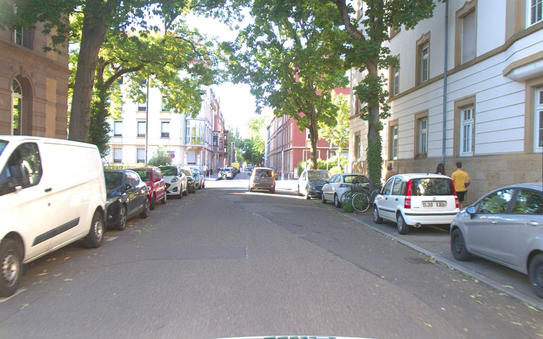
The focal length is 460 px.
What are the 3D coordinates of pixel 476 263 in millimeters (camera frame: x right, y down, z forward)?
(3534, 1623, 8062)

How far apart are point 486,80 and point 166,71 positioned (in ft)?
74.5

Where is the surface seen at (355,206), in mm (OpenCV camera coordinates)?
(2943, 1384, 16808)

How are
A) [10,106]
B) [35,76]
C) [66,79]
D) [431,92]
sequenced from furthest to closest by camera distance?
[66,79]
[35,76]
[10,106]
[431,92]

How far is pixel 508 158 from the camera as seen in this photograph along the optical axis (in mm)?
13357

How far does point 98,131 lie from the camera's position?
31.0m

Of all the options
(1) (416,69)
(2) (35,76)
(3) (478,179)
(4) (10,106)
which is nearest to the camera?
(3) (478,179)

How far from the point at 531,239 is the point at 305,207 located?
39.5 ft

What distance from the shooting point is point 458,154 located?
1669 cm

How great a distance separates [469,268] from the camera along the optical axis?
768 cm

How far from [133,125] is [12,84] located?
38663 millimetres

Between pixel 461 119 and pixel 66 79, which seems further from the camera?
pixel 66 79

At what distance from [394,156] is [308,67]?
8.32 m

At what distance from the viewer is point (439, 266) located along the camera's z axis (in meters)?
7.91

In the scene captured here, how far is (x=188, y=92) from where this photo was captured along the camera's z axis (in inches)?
1489

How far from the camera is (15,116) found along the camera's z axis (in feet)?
77.3

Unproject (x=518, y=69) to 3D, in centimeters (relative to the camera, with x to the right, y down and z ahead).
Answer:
(665, -255, 1254)

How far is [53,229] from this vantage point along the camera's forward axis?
6740mm

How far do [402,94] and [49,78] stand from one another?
63.2 feet

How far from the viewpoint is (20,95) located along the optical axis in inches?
932

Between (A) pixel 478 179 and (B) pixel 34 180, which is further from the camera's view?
(A) pixel 478 179

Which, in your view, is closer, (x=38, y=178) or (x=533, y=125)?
(x=38, y=178)

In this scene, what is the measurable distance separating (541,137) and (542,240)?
7.47 m
